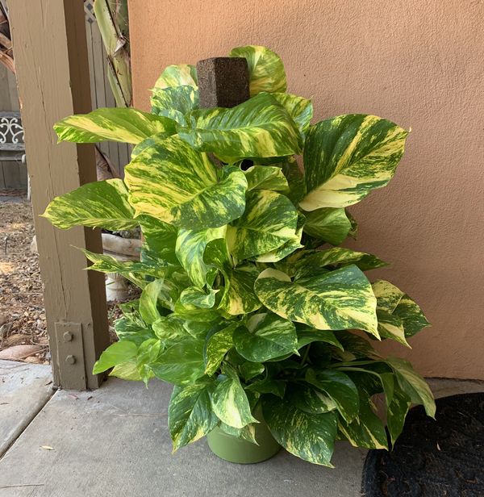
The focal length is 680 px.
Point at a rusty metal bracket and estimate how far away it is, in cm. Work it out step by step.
Pixel: (71, 355)
Opposite edges: (66, 323), (75, 389)
Size in pixels = √((75 - 66)² + (389 - 323)²) = 67 px
Actual size ≈ 22.1 cm
Depth = focal length × actual size / size in pixels = 680 × 22.1 / 67 = 224.3 cm
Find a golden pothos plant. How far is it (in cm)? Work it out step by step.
Pixel: (253, 262)
Opposite edges: (163, 72), (331, 456)
Size in pixels = √((331 - 163)² + (456 - 72)²) = 419 px
Actual size ≈ 102.1 cm
Depth = focal length × actual size / size in pixels = 680 × 102.1 / 419 = 165.7 cm
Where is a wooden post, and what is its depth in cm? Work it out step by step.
Pixel: (223, 81)
Opposite edges: (198, 93), (248, 70)
Size in pixels = √((248 - 198)² + (93 - 70)²) = 55 px
Actual size ≈ 13.4 cm
Depth = focal length × actual size / size in pixels = 680 × 13.4 / 55 = 165.7 cm
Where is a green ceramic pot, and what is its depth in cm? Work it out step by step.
Pixel: (243, 446)
Opposite edges: (208, 445), (278, 444)
Size in pixels = √((278 - 208)² + (445 - 444)²) = 70 px
Actual size ≈ 20.0 cm
Depth = focal length × actual size / size in pixels = 680 × 20.0 / 70 = 194.3 cm
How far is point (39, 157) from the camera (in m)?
2.05
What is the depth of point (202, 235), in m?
1.57
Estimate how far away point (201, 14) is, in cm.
207.4
